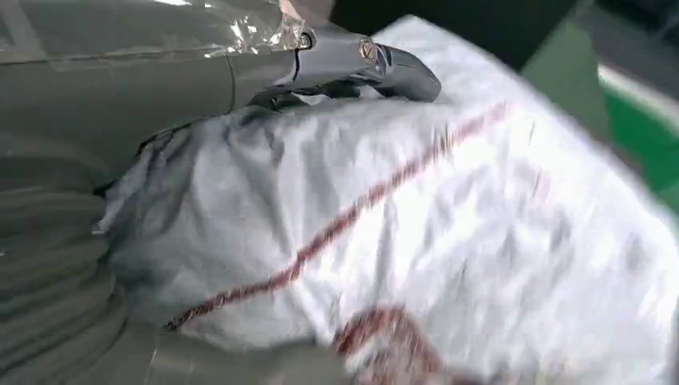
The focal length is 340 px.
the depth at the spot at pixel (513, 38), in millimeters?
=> 226
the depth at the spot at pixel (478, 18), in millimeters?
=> 226
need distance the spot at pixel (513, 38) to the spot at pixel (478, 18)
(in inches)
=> 1.1
